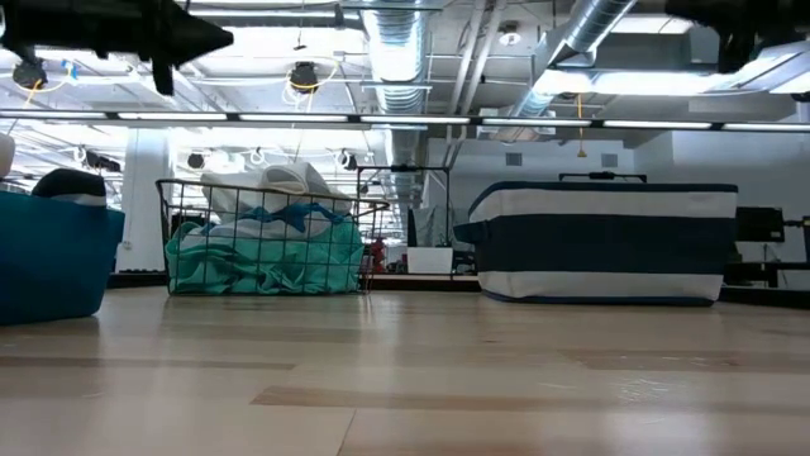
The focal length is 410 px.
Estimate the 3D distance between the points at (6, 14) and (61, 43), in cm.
4.6
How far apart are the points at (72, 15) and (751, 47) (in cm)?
75.2
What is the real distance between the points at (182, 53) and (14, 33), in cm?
15.3
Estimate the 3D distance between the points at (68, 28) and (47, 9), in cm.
2.2
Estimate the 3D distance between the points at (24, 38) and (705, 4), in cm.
71.7
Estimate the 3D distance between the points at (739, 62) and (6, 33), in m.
0.806
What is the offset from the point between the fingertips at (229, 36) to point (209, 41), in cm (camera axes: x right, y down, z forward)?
-1.7, 1.5, -1.8
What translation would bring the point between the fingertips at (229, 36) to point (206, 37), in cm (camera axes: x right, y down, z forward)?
-1.7, 1.3, -2.5
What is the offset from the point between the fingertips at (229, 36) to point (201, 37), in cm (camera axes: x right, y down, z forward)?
-2.1, 1.5, -3.0
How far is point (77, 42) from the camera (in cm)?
45.3
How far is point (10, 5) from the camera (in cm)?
41.6
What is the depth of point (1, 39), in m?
0.423
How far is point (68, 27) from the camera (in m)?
0.438
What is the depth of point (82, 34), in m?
0.447
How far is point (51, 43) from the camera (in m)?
0.450
